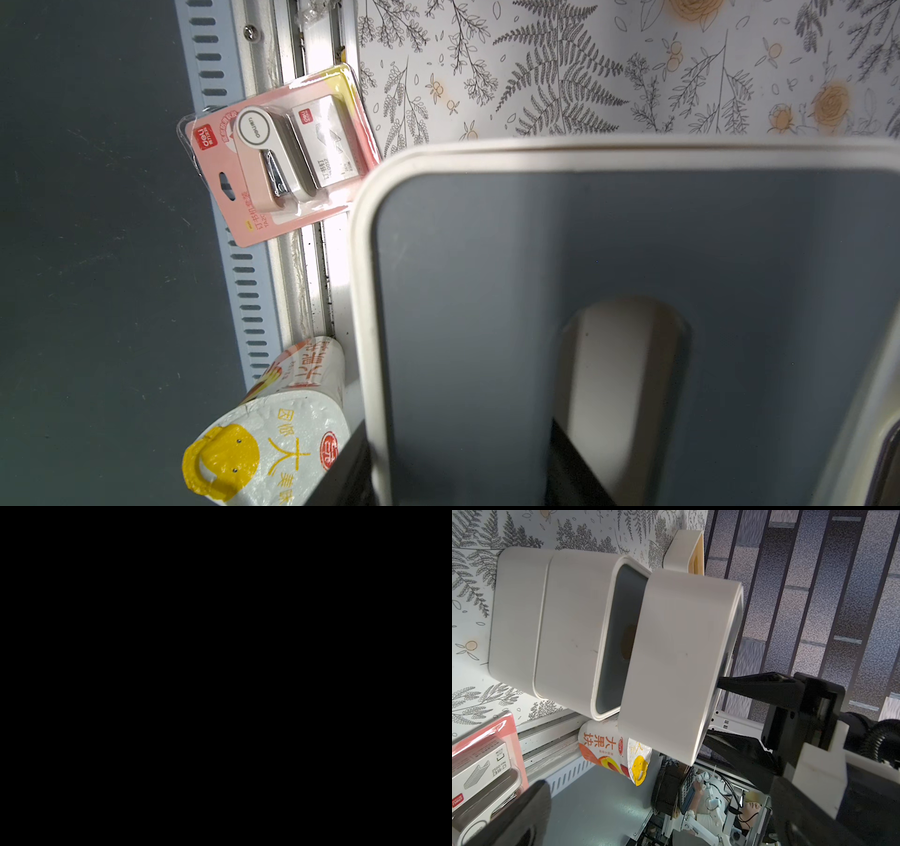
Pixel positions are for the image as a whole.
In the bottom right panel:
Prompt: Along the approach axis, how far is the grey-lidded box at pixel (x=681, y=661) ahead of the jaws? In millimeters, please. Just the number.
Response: 68

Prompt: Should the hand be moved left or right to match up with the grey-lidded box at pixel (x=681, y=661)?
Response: right

